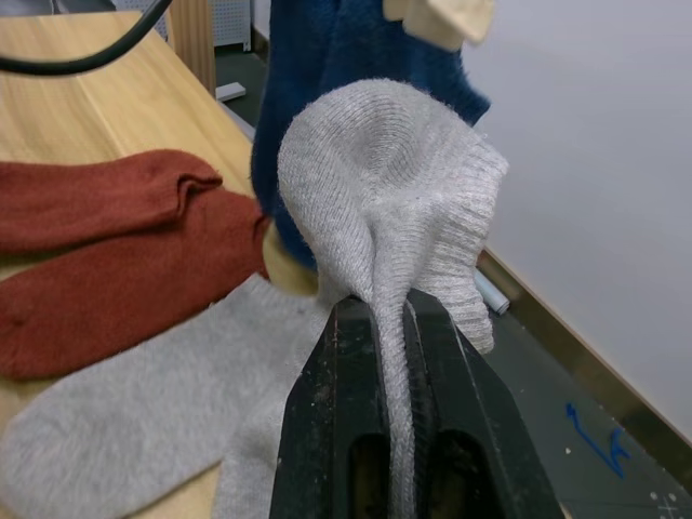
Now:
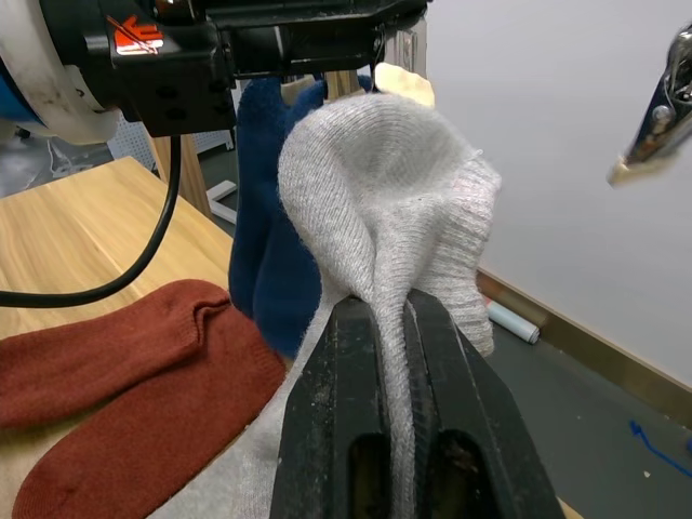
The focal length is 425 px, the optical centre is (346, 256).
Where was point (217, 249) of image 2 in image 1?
[215, 128]
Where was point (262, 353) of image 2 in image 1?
[241, 238]
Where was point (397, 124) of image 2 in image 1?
moved
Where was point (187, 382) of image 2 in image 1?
[158, 249]
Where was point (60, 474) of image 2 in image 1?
[9, 305]
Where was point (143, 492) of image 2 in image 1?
[93, 342]
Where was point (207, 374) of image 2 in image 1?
[180, 246]
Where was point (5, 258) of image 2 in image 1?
out of view
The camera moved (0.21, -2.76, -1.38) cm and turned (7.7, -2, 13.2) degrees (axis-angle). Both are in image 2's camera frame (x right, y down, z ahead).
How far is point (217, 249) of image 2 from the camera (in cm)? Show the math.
Match in image 1: (215, 128)
Lens distortion: small
Without the rotation = (215, 128) rotated by (-7.7, 2, -13.2) degrees = (216, 219)
Parallax in y = 219 - 249 = -30 px
Pixels from centre = 219 - 256 = -37 px
Depth = (focal length * move down - pixels from centre * move ahead) / parallax = (425 * (-2.76) - (-37) * (-1.38)) / (-30) = (-1173 - 51.06) / (-30) = -1224.06 / (-30) = 40.8 cm
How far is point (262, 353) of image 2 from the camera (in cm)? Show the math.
Match in image 1: (241, 238)
Lens distortion: small
Without the rotation = (241, 238) rotated by (-7.7, 2, -13.2) degrees = (261, 317)
Parallax in y = 317 - 353 = -36 px
Pixels from centre = 317 - 256 = 61 px
Depth = (focal length * move down - pixels from centre * move ahead) / parallax = (425 * (-2.76) - 61 * (-1.38)) / (-36) = (-1173 - (-84.18)) / (-36) = -1088.82 / (-36) = 30.2 cm
